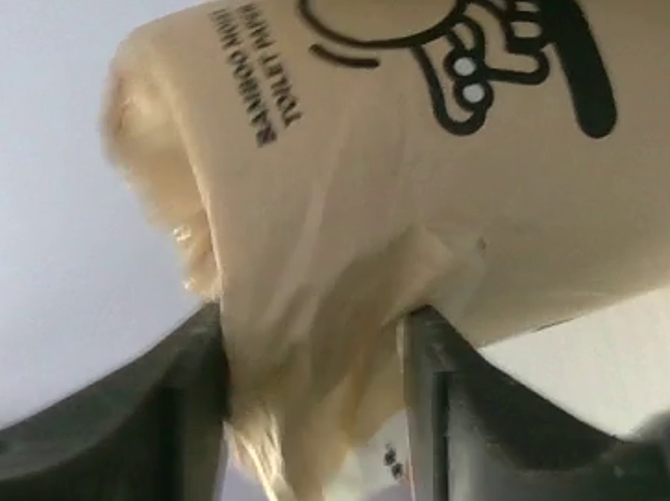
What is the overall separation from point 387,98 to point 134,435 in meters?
0.069

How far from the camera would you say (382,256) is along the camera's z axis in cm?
12.1

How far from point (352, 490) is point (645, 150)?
8.0 cm

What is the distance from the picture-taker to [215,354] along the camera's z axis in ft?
0.372

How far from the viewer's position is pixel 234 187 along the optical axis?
116 millimetres

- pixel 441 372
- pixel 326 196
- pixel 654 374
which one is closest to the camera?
pixel 441 372

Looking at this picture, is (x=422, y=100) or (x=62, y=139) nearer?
(x=422, y=100)

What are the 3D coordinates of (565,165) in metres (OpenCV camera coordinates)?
(0.041, -0.015, 0.127)

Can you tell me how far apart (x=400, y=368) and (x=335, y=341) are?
18mm

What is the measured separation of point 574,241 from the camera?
0.426 ft

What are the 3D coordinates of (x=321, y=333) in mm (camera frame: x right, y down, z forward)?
(-2, 14, 120)

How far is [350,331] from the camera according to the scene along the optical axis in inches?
4.80

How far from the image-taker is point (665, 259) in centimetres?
14.0

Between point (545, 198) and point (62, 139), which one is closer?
point (545, 198)

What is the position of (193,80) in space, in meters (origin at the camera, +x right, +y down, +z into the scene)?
(-0.024, -0.028, 0.121)

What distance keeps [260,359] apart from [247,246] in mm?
18

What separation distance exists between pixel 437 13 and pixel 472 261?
4.4 centimetres

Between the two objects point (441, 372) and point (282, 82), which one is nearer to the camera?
point (441, 372)

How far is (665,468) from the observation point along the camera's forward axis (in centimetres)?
3.5

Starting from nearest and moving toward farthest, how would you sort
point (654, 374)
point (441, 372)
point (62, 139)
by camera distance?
point (441, 372), point (654, 374), point (62, 139)

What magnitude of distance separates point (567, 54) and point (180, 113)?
6.9 cm

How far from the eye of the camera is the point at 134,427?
0.081 metres

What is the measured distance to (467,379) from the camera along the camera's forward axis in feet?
0.299
